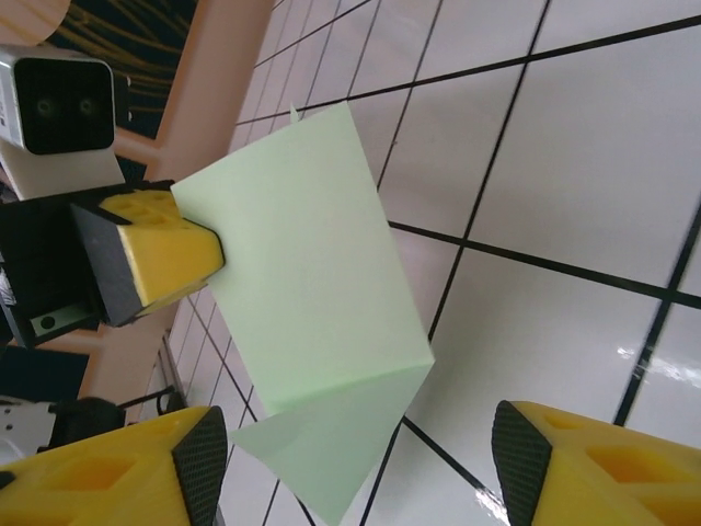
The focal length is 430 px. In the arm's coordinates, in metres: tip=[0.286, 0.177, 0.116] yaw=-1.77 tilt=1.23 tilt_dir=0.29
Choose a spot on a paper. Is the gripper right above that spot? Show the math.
Paper: at (310, 289)
Going straight down, the gripper lands at: (609, 455)
Error right in the image ≈ -0.048 m
Error up in the image ≈ 0.058 m
Image right, in the arm's axes = (cos(yaw), sin(yaw)) = (cos(-1.77), sin(-1.77)) = (-0.198, -0.980)
Image up, in the arm's axes = (-sin(yaw), cos(yaw)) = (0.980, -0.198)
Move = error right × image right + error up × image up = -0.048 × (-0.198, -0.980) + 0.058 × (0.980, -0.198) = (0.066, 0.036) m
Target = tip + move = (0.286, 0.177) + (0.066, 0.036) = (0.352, 0.213) m
Length of the move = √(0.066² + 0.036²) = 0.075 m
Lined up (within 0.02 m)? 0.075 ≥ 0.02, so no
